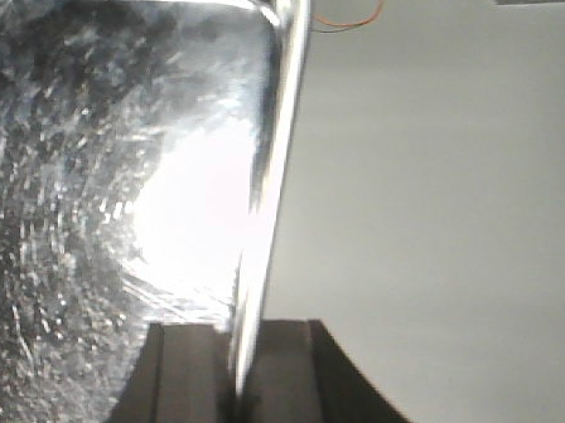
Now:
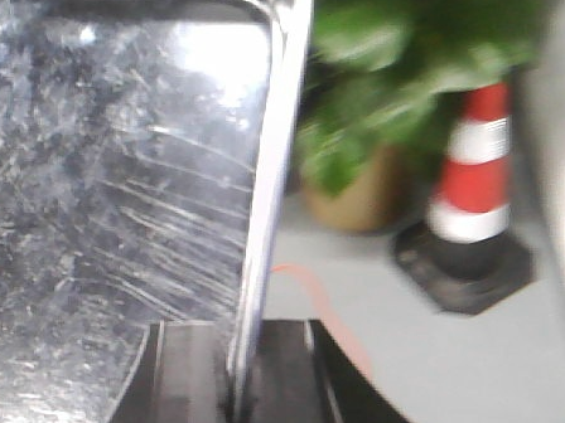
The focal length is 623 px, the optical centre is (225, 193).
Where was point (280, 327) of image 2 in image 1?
[280, 329]
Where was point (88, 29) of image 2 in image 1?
[91, 29]
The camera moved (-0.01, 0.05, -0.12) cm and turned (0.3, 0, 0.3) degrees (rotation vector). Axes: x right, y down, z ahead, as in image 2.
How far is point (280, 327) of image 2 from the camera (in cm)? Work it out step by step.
In image 1: (280, 329)
Lens distortion: small
With the camera's turn undone = (280, 329) rotated by (-0.3, 0, -0.3) degrees = (281, 332)
Disparity in y = 332 − 327 = 5 px, too small to triangulate
Depth by eye ≈ 11.4 cm
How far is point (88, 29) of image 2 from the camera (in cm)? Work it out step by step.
In image 1: (91, 29)
Lens distortion: small
With the camera's turn undone = (91, 29) rotated by (-0.3, 0, -0.3) degrees = (90, 33)
Disparity in y = 33 − 29 = 4 px, too small to triangulate
Depth by eye ≈ 19.9 cm
